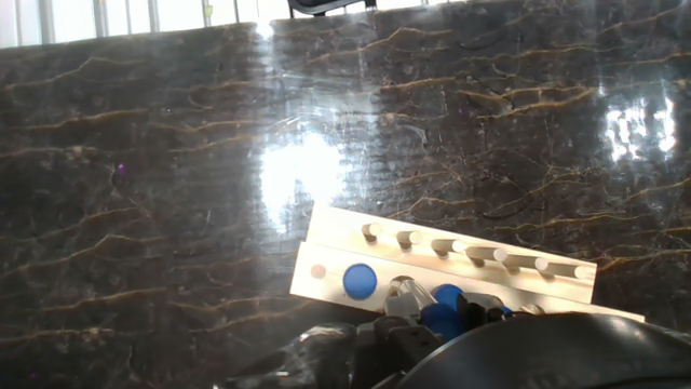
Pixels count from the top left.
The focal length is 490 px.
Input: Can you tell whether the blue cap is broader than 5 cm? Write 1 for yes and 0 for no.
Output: 0
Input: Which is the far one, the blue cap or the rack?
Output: the rack
